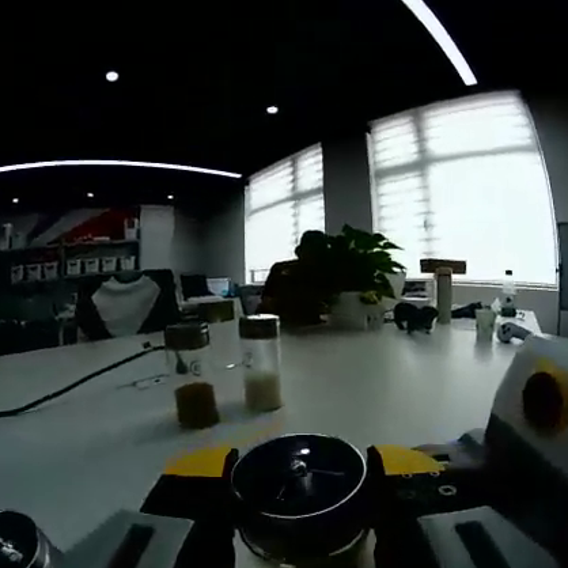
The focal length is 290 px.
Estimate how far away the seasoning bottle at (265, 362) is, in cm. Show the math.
Actual size ≈ 4.8 cm
Edge pixels: (243, 363), (280, 362)
Size in the image = √((280 − 243)² + (363 − 362)²) = 37 px
Depth = focal length × actual size / size in the image = 290 × 4.8 / 37 = 37.6 cm
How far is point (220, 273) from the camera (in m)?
4.909
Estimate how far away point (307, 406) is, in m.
0.377
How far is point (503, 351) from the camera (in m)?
0.590
